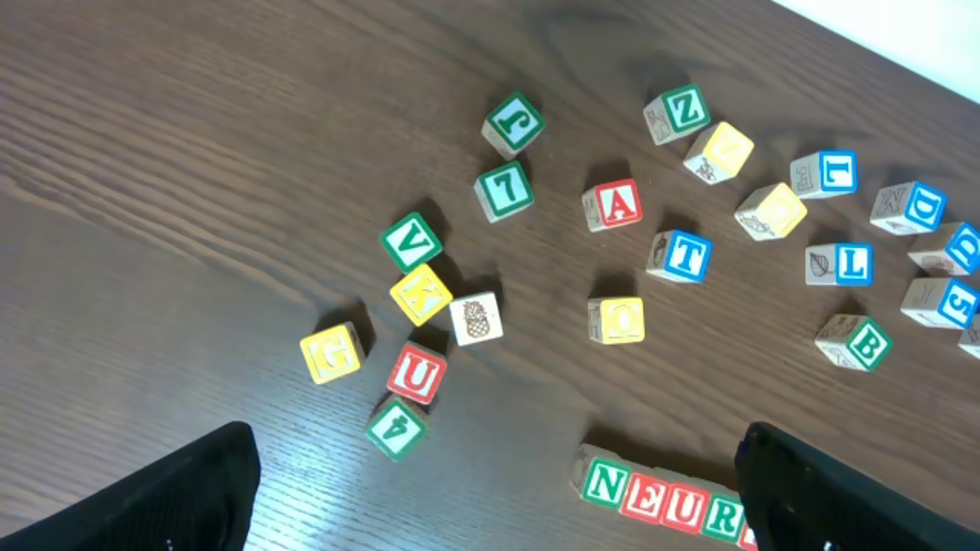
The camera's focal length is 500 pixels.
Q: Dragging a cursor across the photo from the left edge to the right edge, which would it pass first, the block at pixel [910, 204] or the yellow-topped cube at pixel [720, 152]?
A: the yellow-topped cube
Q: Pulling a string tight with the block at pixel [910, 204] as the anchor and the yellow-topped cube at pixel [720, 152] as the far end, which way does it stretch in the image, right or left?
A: left
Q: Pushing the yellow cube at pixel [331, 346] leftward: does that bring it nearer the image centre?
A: no
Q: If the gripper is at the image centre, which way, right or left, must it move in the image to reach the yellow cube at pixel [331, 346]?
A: left
